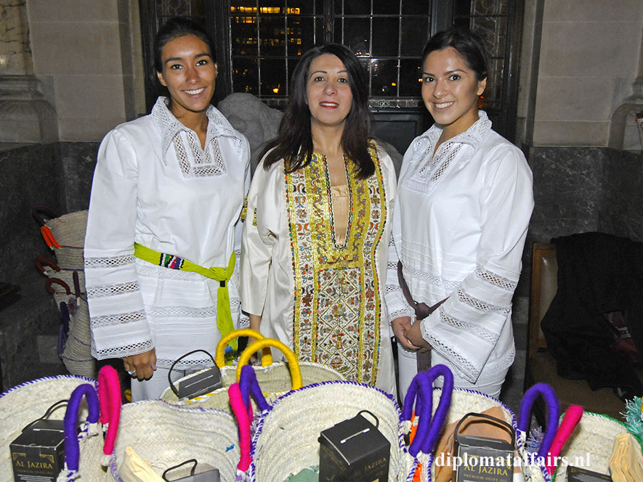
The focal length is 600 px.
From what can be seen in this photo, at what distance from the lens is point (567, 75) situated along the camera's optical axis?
4044 mm

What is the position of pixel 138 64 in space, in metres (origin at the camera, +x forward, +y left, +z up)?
(4.55, 1.38, 1.33)

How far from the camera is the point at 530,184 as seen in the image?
1733 millimetres

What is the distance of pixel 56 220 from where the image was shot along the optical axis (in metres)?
3.17

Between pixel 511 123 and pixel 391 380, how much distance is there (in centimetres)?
297

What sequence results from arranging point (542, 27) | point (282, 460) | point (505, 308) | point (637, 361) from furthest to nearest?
point (542, 27)
point (637, 361)
point (505, 308)
point (282, 460)

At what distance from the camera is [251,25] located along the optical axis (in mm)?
4695

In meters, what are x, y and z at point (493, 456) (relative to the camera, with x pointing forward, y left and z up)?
(1.03, -0.29, -0.37)

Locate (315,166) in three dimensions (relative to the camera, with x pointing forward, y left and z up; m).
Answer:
(2.07, 0.02, 0.26)

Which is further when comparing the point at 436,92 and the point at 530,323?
the point at 530,323

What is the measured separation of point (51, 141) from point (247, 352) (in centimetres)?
355

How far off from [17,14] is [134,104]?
0.93 metres

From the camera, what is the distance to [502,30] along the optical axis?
178 inches

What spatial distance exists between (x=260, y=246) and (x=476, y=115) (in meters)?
0.83

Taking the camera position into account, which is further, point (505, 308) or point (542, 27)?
point (542, 27)

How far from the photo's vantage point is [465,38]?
5.91ft

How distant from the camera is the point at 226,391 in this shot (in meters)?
1.45

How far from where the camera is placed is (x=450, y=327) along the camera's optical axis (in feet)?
5.90

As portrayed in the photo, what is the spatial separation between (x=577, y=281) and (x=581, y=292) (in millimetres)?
52

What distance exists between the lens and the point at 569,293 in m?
2.55

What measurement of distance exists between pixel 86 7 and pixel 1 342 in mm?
2388

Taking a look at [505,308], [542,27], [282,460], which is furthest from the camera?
[542,27]

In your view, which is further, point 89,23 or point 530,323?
point 89,23
